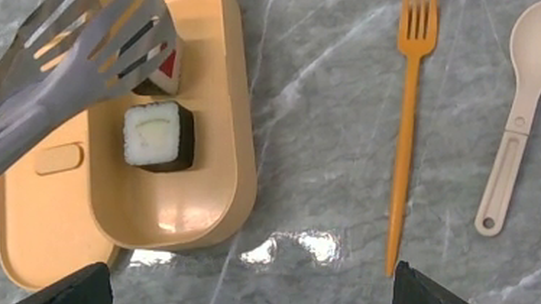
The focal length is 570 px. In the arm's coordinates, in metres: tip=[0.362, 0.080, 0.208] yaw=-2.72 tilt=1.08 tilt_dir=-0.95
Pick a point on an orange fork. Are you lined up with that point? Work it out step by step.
Orange fork: pixel (417, 41)
Spot straight below the gripper: (380, 294)
Offset right in the image ≈ 0.029 m
Offset up in the image ≈ 0.149 m
Image right, in the arm's axes = (cos(yaw), sin(yaw)) = (cos(-2.72), sin(-2.72)) = (-0.912, -0.409)
Image up, in the arm's axes = (-sin(yaw), cos(yaw)) = (0.409, -0.912)
Move = offset right * image right + offset up * image up = 0.029 * (-0.912, -0.409) + 0.149 * (0.409, -0.912) = (0.034, -0.148) m
Goal = tip + move = (0.362, 0.080) + (0.034, -0.148) = (0.396, -0.068) m
Distance to move = sqrt(0.034^2 + (-0.148)^2) = 0.152 m
Lined up (within 0.02 m)? 0.152 >= 0.02, so no
